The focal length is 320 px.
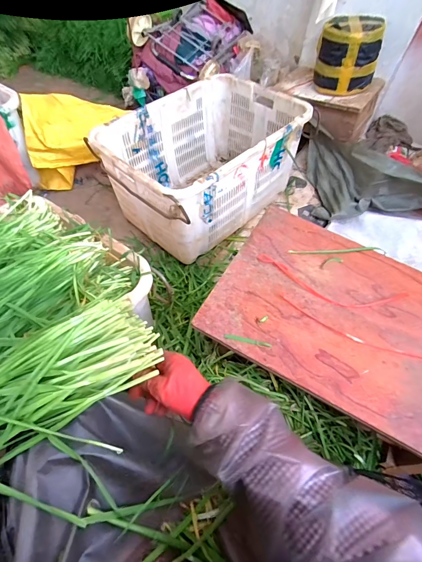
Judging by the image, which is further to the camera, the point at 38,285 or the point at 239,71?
the point at 239,71

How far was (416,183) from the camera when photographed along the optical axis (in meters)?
1.252

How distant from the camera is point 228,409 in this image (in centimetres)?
35.8

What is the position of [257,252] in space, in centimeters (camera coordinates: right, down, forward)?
(10.3, -6.3, 70.4)

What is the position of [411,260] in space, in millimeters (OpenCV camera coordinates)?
(746, -75, 1181)

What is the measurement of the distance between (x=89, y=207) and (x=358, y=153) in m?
1.161

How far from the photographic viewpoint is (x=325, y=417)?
0.668 meters

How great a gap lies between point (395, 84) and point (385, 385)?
1.795 metres

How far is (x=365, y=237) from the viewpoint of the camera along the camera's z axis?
1299 millimetres

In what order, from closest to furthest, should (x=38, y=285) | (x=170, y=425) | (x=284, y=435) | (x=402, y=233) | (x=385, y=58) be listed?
(x=284, y=435) < (x=170, y=425) < (x=38, y=285) < (x=402, y=233) < (x=385, y=58)

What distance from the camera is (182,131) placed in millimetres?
1368

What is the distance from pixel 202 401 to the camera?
380 millimetres

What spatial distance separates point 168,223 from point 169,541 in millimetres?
801

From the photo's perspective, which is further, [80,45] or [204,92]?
[80,45]

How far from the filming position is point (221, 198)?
1.035 metres

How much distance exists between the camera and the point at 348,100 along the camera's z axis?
1.390 meters

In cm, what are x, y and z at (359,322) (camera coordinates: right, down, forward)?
(30.2, 8.5, 64.6)

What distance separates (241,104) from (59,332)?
4.358 feet

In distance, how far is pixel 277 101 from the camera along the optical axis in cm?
126.9

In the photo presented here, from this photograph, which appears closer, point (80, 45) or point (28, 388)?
point (28, 388)

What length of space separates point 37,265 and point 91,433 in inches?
14.50

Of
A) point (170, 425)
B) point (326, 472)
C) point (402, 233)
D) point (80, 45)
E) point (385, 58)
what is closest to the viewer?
point (326, 472)

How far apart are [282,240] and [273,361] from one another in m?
0.299
